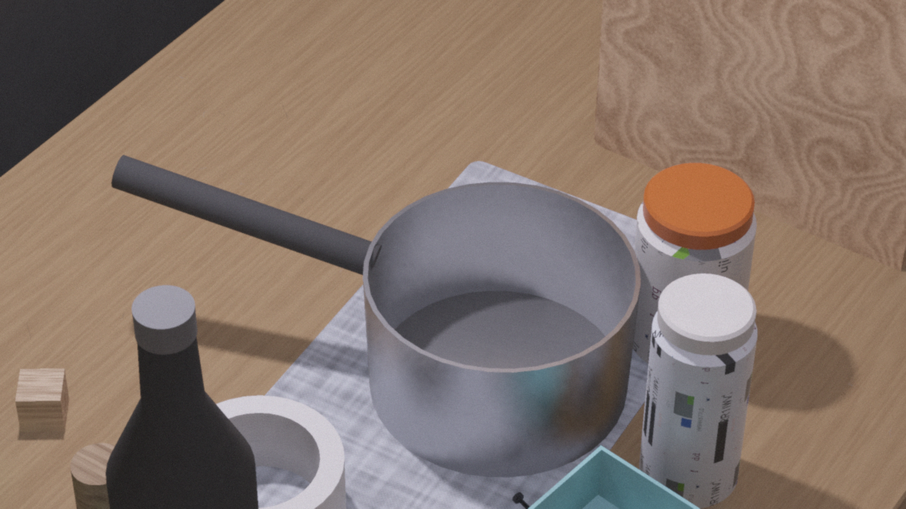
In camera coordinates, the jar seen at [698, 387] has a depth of one hundred thirty-four centimetres.
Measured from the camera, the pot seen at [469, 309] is one hundred fifty-four centimetres away.
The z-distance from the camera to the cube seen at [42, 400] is one hundred forty-four centimetres.
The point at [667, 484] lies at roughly one hundred forty centimetres from the camera.
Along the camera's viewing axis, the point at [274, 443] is one hundred forty-two centimetres out.
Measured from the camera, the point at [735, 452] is one hundred thirty-nine centimetres away.
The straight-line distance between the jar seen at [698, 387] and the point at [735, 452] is seven centimetres.
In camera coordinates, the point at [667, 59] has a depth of one hundred fifty-eight centimetres.
